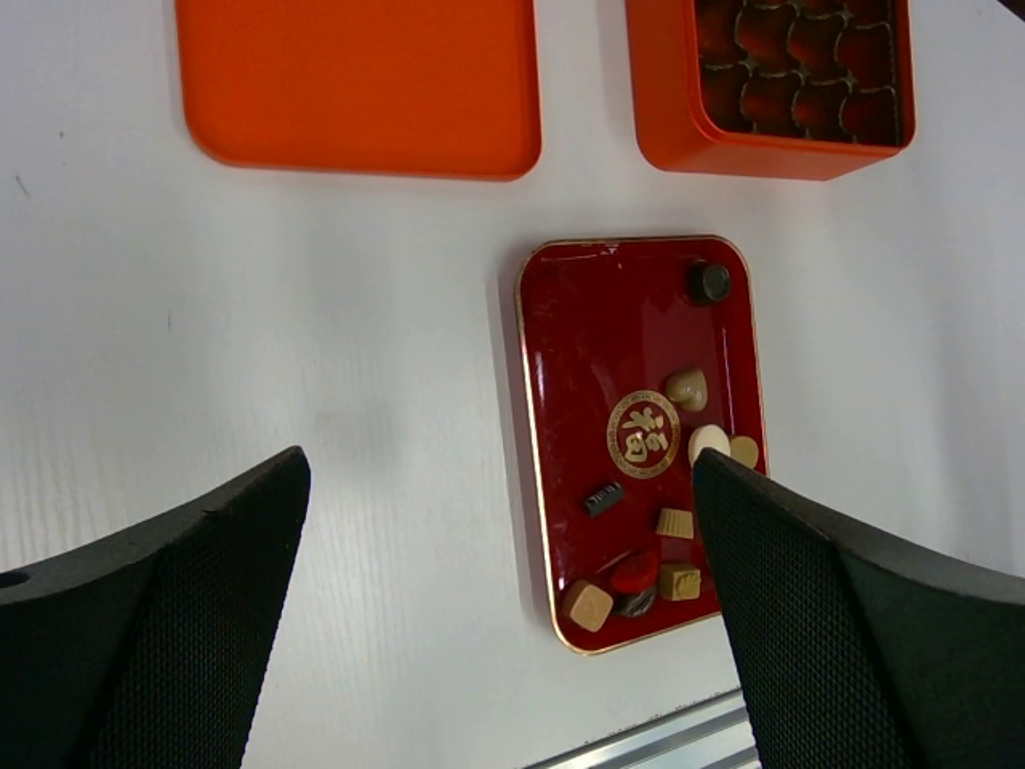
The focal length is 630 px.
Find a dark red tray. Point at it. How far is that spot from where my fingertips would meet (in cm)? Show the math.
Where the fingertips would meet: pixel (499, 465), depth ≈ 14.9 cm
Dark red tray: pixel (610, 321), depth ≈ 38.7 cm
Ahead = object depth - fingertip depth = 38.7 - 14.9 = 23.8 cm
Right of the fingertips ≈ 6.3 cm
Down from the fingertips ≈ -5.9 cm
Straight-line distance = √(ahead² + right² + down²) = √(23.8² + 6.3² + (-5.9)²) = 25.3 cm
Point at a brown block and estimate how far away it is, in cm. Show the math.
Pixel: (678, 577)
Opposite edges: (659, 582), (699, 582)
Apparent size = 699 - 659 = 40 px
Actual size ≈ 2.5 cm
Distance from the camera = focal length · actual size / apparent size = 630 · 2.5 / 40 = 39.4 cm
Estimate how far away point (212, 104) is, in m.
0.300
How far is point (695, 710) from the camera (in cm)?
41.4
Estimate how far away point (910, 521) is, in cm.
49.7
